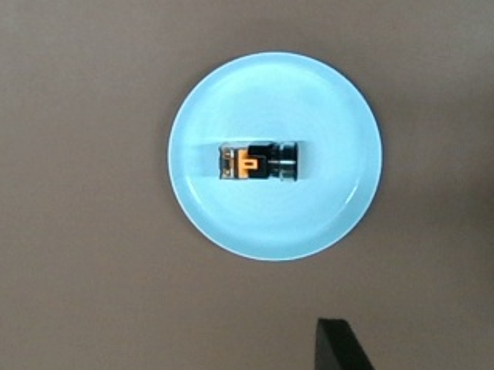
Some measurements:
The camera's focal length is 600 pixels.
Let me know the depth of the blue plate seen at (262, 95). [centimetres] 53.3 cm
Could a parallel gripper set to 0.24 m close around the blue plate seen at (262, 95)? Yes
